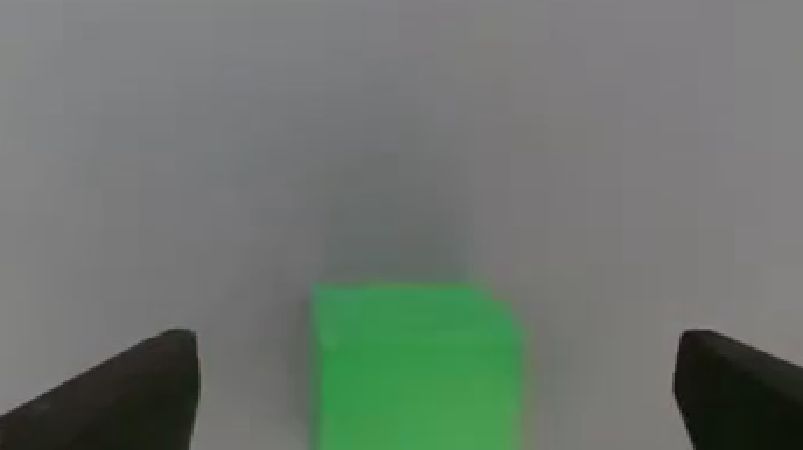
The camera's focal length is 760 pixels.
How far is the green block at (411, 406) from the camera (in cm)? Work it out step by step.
Physical span ≈ 3.0 cm
Edge pixels: (316, 406), (519, 406)
Apparent span = 519 - 316 = 203 px
Distance from the camera = focal length · physical span / apparent span = 760 · 3.0 / 203 = 11.2 cm
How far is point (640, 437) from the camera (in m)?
0.149
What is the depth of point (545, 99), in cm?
13.4
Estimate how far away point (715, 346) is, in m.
0.100
